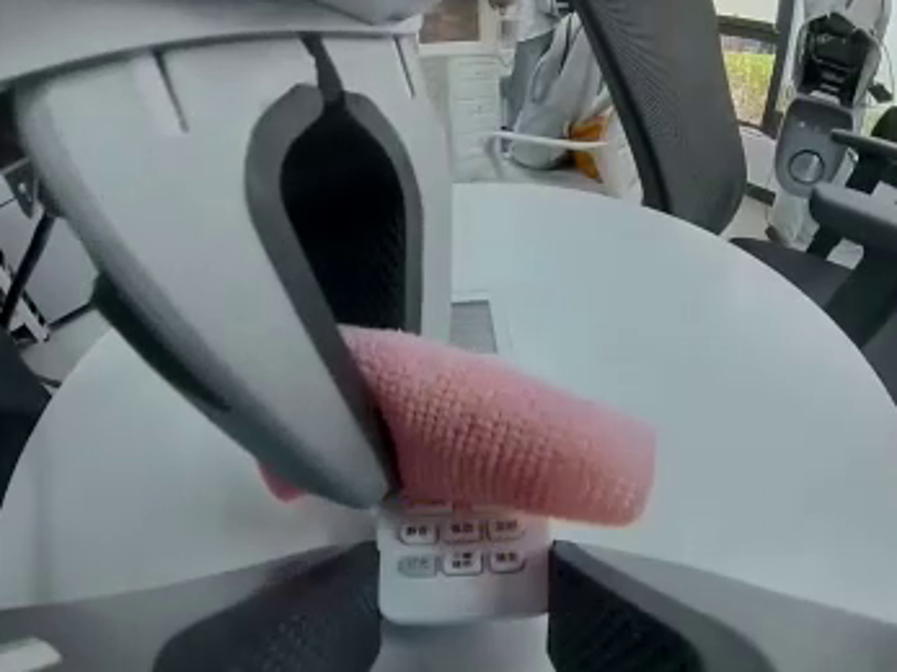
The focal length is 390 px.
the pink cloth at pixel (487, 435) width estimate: 3.0 cm
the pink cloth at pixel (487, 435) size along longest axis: 5.6 cm
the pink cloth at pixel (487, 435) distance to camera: 7.4 cm
